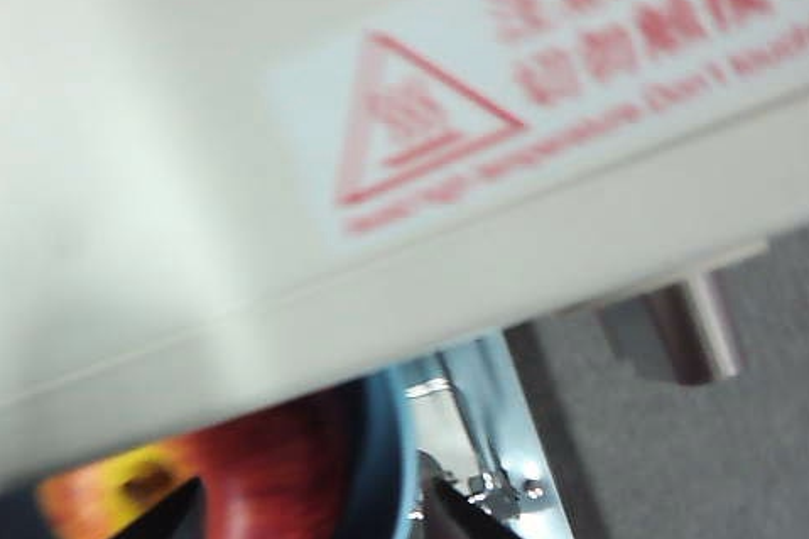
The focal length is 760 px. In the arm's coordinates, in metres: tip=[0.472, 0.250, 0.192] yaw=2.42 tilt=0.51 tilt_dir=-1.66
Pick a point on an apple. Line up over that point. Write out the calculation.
Apple: at (257, 506)
Going straight down, the gripper lands at: (376, 471)
Offset right in the picture ≈ -0.022 m
Offset up in the picture ≈ -0.006 m
Picture right, in the arm's axes = (cos(yaw), sin(yaw)) = (cos(2.42), sin(2.42)) = (-0.751, 0.661)
Picture up, in the arm's axes = (-sin(yaw), cos(yaw)) = (-0.661, -0.751)
Move = offset right × picture right + offset up × picture up = -0.022 × (-0.751, 0.661) + (-0.006) × (-0.661, -0.751) = (0.020, -0.010) m
Goal = tip + move = (0.472, 0.250) + (0.020, -0.010) = (0.492, 0.240) m
Distance to move = √(0.020² + (-0.010)²) = 0.022 m
Lined up before the move (within 0.02 m)? 0.022 ≥ 0.02, so no
